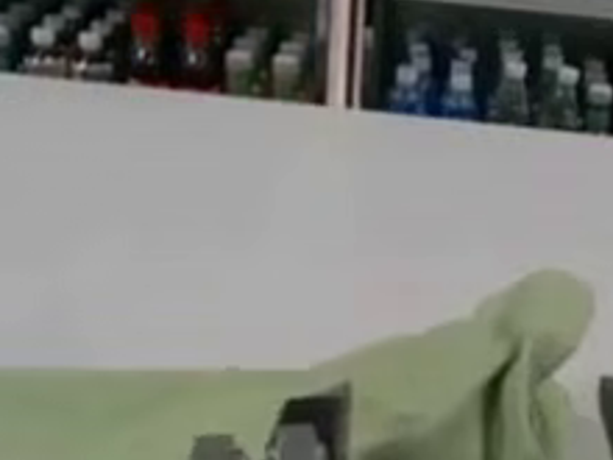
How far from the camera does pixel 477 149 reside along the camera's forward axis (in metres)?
0.552

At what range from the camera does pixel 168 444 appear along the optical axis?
0.305 metres

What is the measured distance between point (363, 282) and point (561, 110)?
103.5 centimetres

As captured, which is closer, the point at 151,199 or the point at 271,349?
the point at 271,349

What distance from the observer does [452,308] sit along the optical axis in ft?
1.289

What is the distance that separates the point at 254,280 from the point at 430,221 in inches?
4.04

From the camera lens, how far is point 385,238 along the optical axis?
446mm

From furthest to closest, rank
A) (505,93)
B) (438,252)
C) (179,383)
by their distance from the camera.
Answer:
(505,93) → (438,252) → (179,383)

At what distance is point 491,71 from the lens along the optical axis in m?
1.463

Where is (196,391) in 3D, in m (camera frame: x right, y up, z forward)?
(-0.035, -0.055, 0.326)

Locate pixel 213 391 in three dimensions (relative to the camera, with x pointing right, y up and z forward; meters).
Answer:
(-0.030, -0.055, 0.326)

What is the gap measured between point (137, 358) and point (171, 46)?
1.185m

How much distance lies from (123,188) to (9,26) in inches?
43.96

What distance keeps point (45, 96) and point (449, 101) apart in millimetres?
880

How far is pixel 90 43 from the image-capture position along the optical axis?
1.455 m

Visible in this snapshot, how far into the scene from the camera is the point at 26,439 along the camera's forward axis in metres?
0.310

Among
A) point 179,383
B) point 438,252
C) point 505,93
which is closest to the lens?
point 179,383

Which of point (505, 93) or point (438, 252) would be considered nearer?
point (438, 252)

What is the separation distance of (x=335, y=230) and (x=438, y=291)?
0.070m

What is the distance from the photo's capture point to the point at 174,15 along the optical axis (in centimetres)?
151.5

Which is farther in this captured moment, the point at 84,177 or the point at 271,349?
the point at 84,177

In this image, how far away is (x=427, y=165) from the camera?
52.7cm

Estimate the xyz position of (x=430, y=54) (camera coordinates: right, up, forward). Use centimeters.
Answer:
(20.7, 28.7, 151.8)
